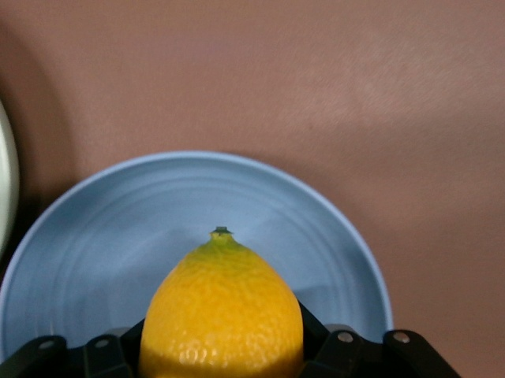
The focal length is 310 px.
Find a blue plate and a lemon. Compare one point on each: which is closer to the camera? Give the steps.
Blue plate: pixel (88, 267), depth ≈ 16.0 cm
Lemon: pixel (223, 318), depth ≈ 9.2 cm
Depths: 9.2 < 16.0
Closer: lemon
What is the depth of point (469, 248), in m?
0.173
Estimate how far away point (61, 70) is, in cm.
15.8
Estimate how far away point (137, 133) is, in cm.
16.3
